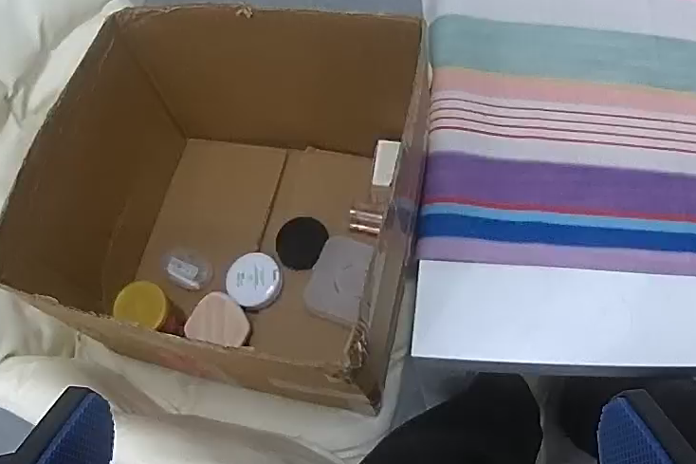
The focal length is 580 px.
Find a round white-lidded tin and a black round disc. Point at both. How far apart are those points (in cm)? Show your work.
Round white-lidded tin: at (254, 278), depth ≈ 56.5 cm
Black round disc: at (302, 243), depth ≈ 58.7 cm
Difference in the image plane ≈ 5.6 cm
Depth difference = 58.7 - 56.5 = 2.2 cm
Total distance = √(difference in the image plane² + depth difference²) = √(5.6² + 2.2²) = 6.0 cm
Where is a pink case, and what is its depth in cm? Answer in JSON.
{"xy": [218, 321], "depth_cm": 54.8}
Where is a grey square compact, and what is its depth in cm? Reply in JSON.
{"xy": [341, 281], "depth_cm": 54.9}
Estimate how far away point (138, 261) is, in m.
0.61
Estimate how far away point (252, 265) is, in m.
0.57
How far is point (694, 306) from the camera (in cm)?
47.5
